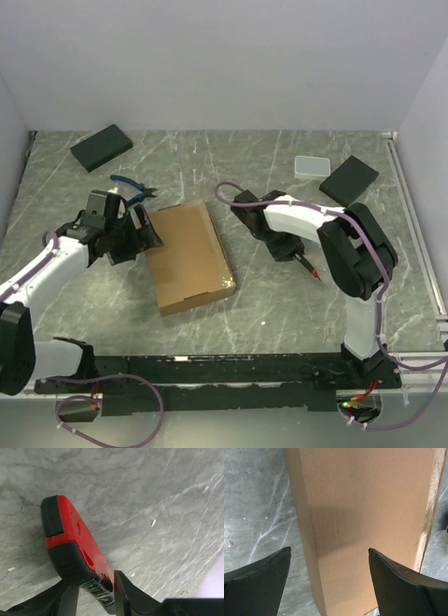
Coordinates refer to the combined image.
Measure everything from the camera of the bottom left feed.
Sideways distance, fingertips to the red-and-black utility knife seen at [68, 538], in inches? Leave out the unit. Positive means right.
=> -0.4
